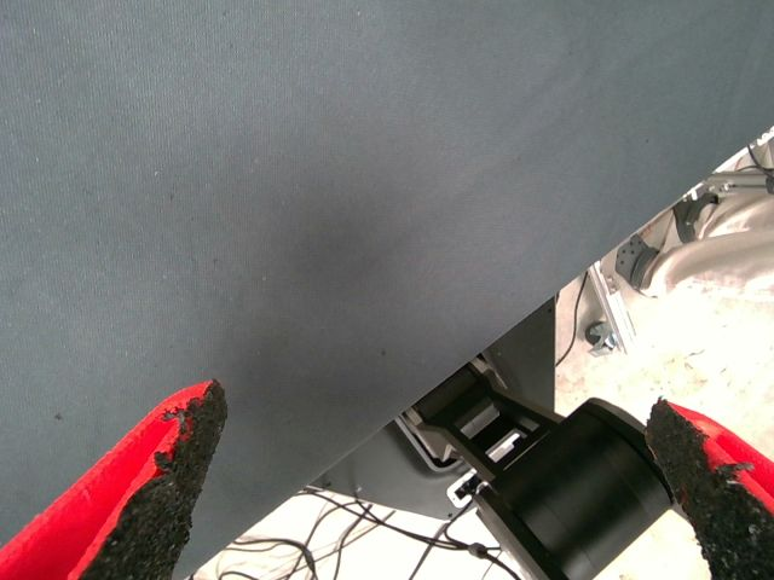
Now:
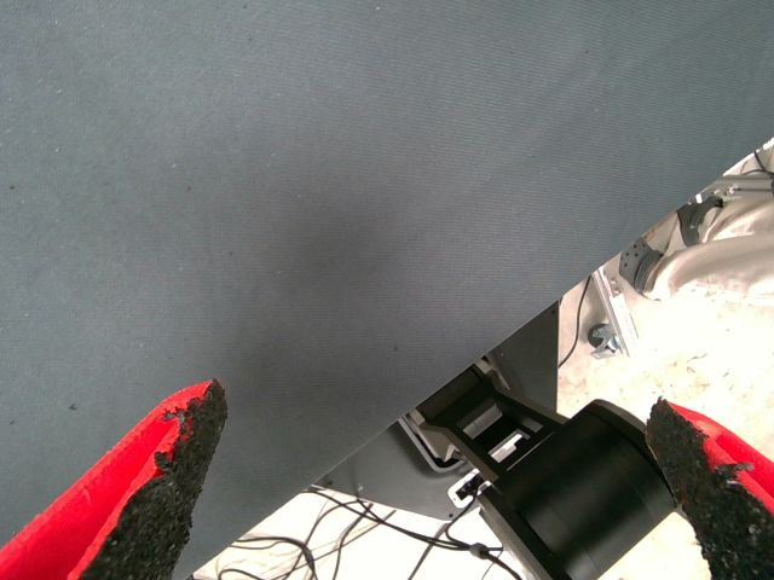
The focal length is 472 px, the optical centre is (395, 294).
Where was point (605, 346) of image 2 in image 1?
[602, 343]
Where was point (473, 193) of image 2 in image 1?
[459, 197]
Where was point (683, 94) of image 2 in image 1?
[669, 95]
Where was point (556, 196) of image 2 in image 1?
[543, 198]
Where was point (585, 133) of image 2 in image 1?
[571, 135]
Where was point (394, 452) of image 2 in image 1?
[393, 453]
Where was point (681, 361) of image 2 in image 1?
[679, 358]
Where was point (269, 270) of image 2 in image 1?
[254, 276]
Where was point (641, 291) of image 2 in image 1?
[638, 288]
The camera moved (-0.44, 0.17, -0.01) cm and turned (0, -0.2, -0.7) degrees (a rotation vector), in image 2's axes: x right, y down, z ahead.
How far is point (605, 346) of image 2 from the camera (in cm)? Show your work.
In image 1: (602, 343)
Lens distortion: small
Corrected for the turn = (602, 343) rotated by (0, 0.2, 0.7) degrees = (603, 346)
Shift in x = 603 - 605 = -2 px, too small to triangulate
Depth ≈ 124.1 cm
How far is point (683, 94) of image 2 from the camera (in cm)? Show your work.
In image 1: (669, 95)
Lens distortion: small
Corrected for the turn = (669, 95) rotated by (0, 0.2, 0.7) degrees = (674, 98)
Shift in x = 674 - 683 = -9 px, too small to triangulate
Depth ≈ 19.6 cm
